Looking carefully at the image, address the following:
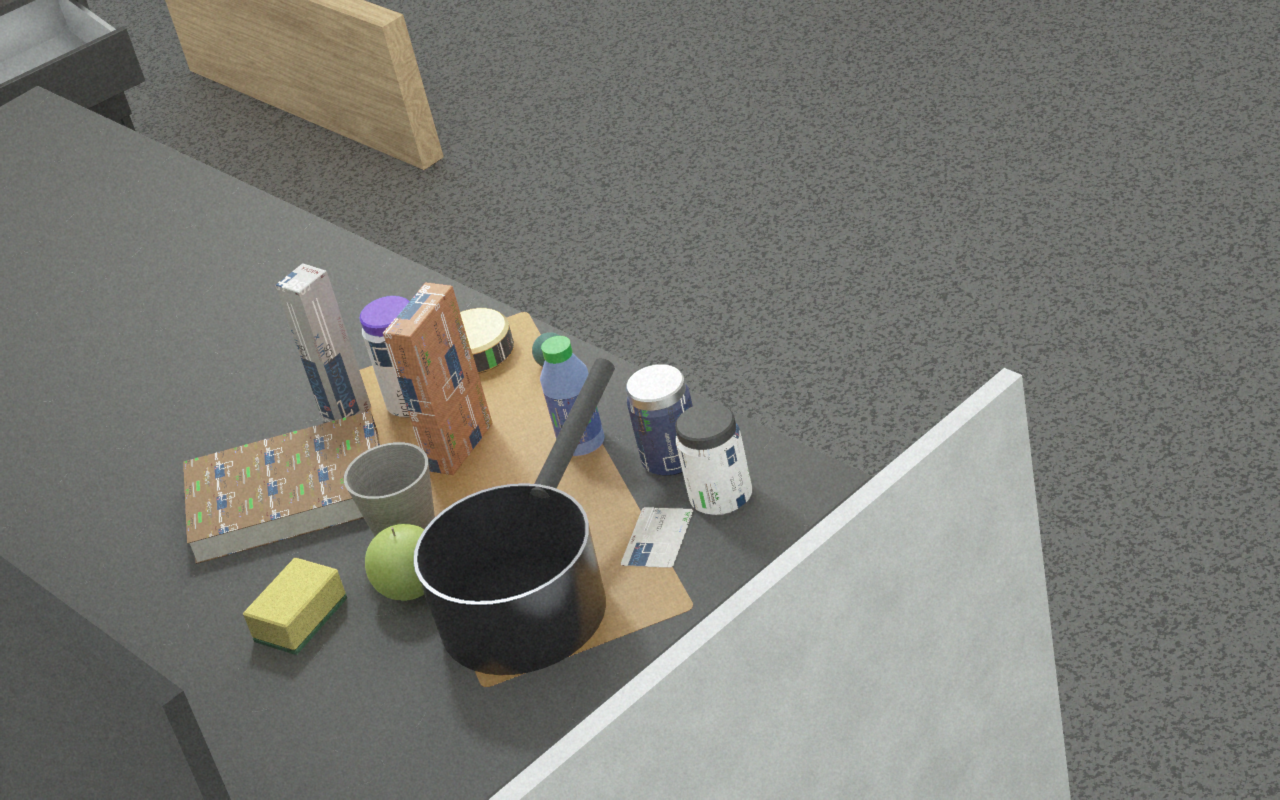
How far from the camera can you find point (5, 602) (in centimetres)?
192.2

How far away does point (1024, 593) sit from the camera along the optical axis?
7.193 ft

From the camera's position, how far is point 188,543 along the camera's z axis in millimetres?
2388

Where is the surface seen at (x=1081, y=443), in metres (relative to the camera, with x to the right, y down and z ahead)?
(0.623, 0.061, 3.261)

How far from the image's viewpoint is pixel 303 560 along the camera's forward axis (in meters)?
2.31

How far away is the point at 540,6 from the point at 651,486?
2.44 metres

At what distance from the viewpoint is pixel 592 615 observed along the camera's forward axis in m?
2.19

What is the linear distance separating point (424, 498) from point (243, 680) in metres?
0.25

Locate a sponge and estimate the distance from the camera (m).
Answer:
[295,606], 2.258 m

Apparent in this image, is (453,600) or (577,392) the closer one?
(453,600)

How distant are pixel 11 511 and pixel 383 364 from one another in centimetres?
44.8

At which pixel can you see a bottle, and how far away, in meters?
(566, 390), 2.373 meters

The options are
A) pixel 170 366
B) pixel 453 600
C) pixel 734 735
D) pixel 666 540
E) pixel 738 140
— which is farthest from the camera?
pixel 738 140

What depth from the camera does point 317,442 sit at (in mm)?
2482

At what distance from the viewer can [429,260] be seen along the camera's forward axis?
13.011 ft

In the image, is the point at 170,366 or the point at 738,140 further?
the point at 738,140

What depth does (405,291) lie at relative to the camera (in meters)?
2.74

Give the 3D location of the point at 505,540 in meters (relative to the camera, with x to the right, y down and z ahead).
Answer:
(-0.133, 0.139, 2.291)

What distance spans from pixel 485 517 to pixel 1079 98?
6.675ft
